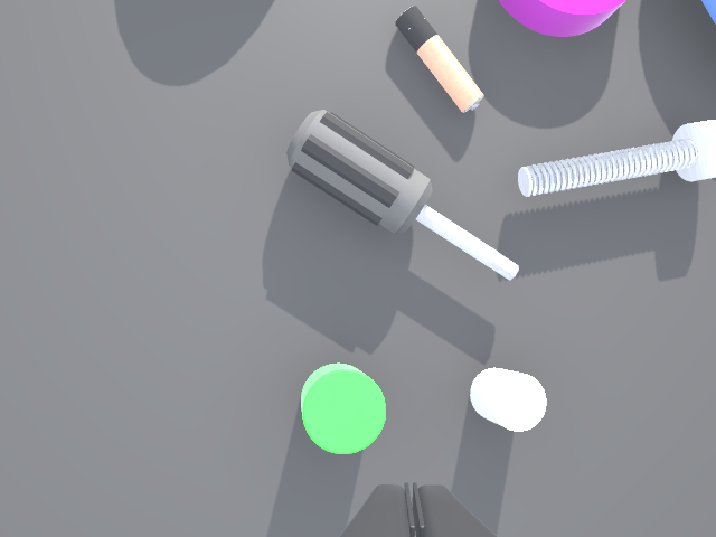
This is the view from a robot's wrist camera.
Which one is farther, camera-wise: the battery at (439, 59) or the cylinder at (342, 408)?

The battery.

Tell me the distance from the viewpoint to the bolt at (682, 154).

24.2 cm.

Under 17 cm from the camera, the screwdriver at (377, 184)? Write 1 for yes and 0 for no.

0

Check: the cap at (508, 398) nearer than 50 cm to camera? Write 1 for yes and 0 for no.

1

